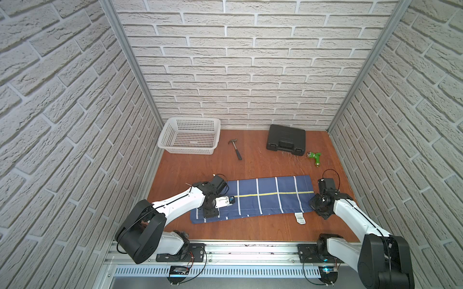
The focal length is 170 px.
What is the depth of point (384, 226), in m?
0.814
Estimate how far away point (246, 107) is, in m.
1.131
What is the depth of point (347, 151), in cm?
107.9
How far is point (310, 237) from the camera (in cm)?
80.5
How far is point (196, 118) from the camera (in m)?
1.175
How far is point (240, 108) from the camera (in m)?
1.143
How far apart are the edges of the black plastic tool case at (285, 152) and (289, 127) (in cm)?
21.2
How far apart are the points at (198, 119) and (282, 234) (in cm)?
83.7
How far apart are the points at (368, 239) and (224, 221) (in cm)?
58.3
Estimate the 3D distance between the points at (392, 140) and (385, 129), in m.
0.064
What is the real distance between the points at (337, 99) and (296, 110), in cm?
24.3
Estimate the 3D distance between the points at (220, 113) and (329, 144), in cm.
75.7
